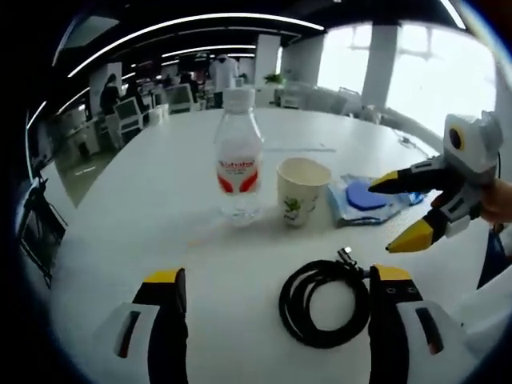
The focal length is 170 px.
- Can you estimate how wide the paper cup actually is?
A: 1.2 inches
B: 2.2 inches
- B: 2.2 inches
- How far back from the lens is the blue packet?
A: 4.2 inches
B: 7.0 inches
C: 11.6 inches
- C: 11.6 inches
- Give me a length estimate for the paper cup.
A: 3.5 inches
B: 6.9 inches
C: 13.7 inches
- A: 3.5 inches
